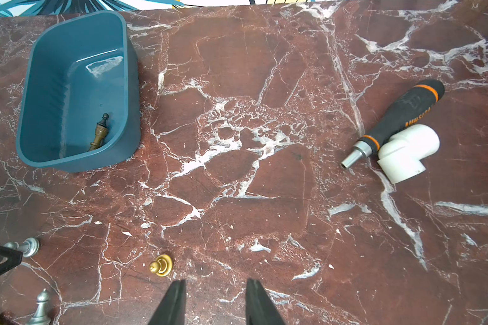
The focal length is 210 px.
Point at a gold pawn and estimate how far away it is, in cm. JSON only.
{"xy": [161, 265], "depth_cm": 26.5}
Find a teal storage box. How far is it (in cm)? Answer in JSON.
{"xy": [134, 114], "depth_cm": 30.4}
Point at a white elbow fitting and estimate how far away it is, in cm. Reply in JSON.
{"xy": [408, 151], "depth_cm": 24.5}
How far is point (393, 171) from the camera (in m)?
0.252
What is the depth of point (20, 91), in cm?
41.6
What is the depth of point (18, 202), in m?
0.341
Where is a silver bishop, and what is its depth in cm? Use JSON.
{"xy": [38, 311], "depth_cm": 26.9}
